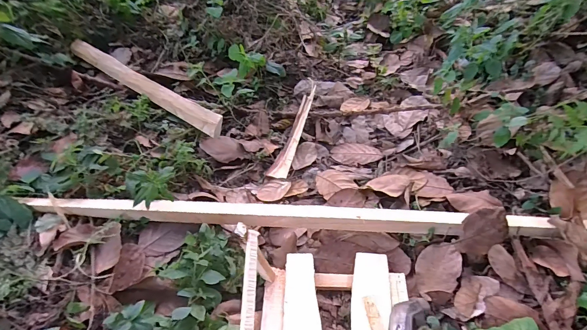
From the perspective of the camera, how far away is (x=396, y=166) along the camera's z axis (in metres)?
0.782

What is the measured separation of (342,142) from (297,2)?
2.050 feet

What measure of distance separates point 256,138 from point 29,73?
73.2cm

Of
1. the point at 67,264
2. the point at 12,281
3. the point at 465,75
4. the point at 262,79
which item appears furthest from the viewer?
the point at 262,79

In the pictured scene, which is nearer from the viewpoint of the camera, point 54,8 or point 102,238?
point 102,238

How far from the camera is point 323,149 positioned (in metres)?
0.827

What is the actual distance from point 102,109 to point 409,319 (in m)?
0.868

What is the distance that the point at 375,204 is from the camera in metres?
0.711

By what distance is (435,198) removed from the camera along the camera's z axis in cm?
69.8

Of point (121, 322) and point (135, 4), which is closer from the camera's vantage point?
point (121, 322)

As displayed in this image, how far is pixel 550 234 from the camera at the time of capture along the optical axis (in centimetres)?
58.9

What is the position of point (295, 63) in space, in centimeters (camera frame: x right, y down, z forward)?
(0.6, -31.9, 101.8)

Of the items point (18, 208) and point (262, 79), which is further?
point (262, 79)

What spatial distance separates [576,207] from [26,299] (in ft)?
3.361

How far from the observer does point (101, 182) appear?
2.282 feet

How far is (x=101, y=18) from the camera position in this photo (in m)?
1.088

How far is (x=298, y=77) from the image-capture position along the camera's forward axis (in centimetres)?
100.6

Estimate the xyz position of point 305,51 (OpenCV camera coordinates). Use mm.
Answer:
(40, -373, 1073)

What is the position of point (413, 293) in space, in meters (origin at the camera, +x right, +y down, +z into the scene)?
(0.223, 0.239, 0.604)

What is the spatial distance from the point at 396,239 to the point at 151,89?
2.396 ft

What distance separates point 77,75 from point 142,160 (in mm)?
435

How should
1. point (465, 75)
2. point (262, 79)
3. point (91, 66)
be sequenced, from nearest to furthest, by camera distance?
point (465, 75) → point (262, 79) → point (91, 66)

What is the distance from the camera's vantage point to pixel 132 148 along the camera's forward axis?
757 mm
